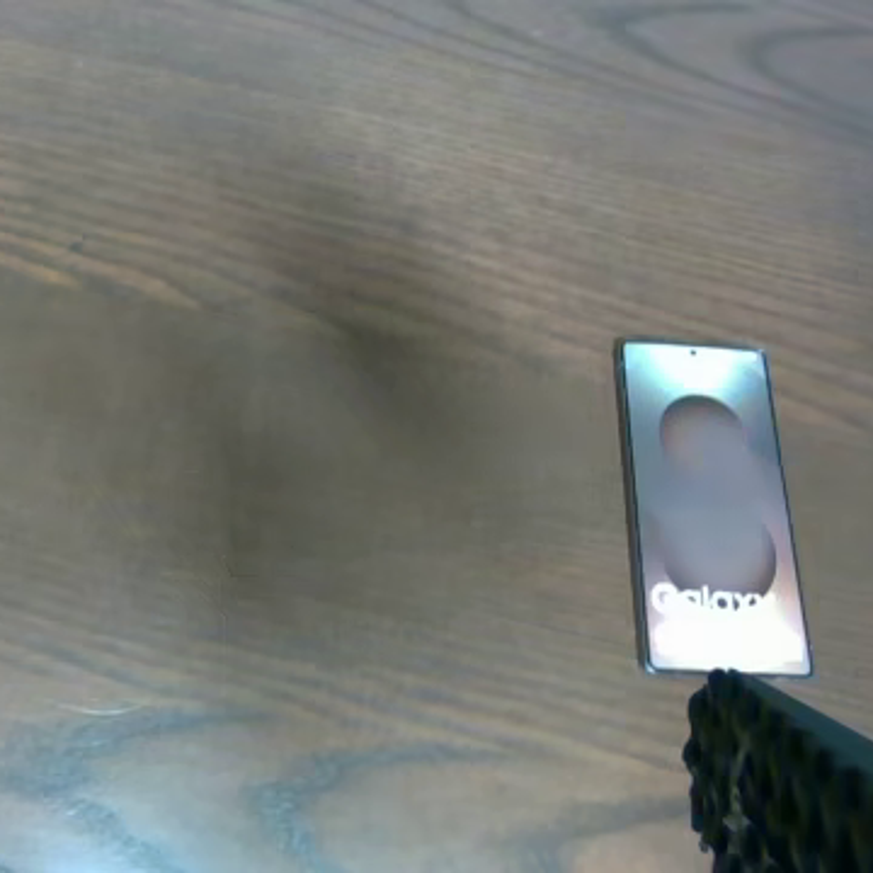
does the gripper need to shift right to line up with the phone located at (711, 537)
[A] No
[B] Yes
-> [B] Yes
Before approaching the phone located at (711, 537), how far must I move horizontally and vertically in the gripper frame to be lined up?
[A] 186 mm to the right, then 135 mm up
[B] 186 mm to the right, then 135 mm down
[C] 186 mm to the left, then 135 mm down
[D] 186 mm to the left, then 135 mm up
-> [B] 186 mm to the right, then 135 mm down
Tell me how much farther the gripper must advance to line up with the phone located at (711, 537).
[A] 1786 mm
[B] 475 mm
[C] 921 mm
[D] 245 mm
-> [D] 245 mm
